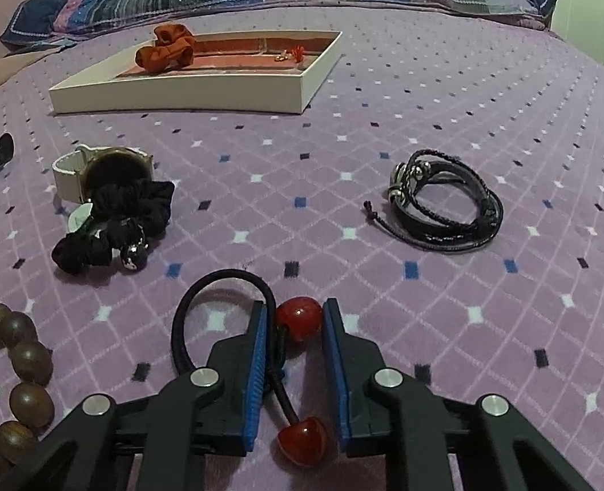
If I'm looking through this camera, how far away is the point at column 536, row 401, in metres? I'd estimate 0.11 metres.
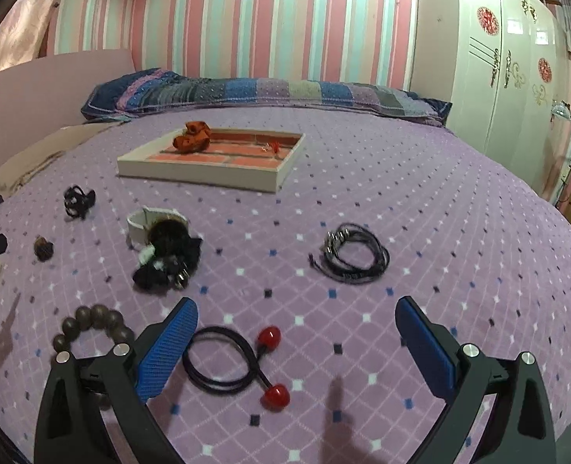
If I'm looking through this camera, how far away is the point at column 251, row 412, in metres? I'd estimate 0.12 metres.
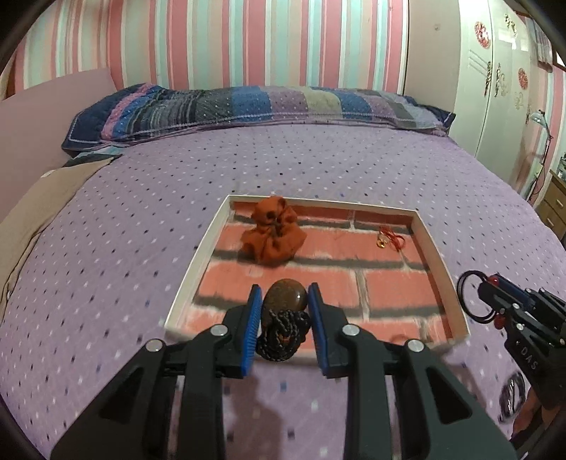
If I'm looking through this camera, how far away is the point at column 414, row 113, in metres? I'd estimate 0.99 metres.
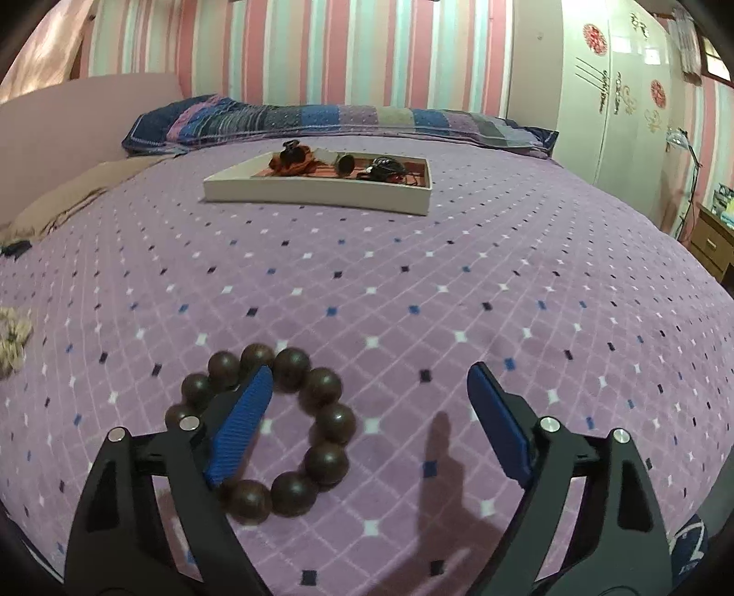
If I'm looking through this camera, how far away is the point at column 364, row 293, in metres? I'd estimate 0.20 metres.
